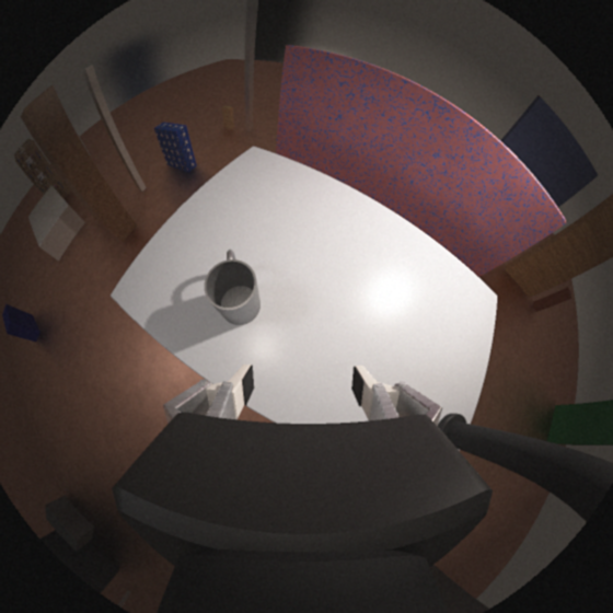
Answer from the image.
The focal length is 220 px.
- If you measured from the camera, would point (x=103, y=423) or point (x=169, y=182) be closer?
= point (x=103, y=423)
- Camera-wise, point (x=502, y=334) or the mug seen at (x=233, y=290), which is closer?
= mug seen at (x=233, y=290)
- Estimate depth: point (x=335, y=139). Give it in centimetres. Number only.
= 49.9
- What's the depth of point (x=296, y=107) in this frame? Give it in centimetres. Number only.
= 44.5
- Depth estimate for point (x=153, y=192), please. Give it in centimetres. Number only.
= 114.9
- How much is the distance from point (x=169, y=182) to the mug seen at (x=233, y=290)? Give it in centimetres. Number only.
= 146.9
